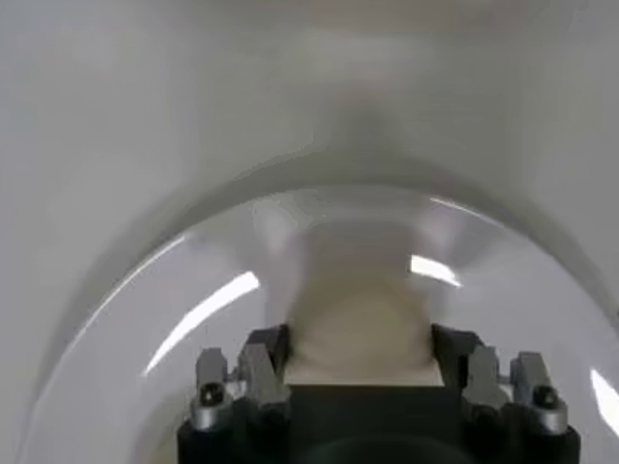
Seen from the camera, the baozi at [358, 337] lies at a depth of 22.7 centimeters.
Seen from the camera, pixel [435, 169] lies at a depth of 26.9 centimeters.
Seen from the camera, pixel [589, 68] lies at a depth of 27.2 centimeters.
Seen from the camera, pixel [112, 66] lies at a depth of 26.5 centimeters.
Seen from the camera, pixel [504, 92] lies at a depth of 27.1 centimeters.
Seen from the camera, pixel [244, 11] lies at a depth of 26.7 centimeters.
